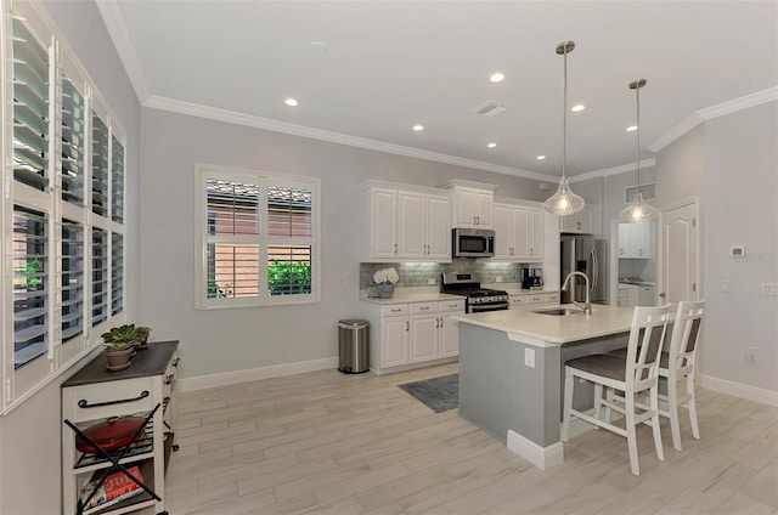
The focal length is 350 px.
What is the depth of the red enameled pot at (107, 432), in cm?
185.6
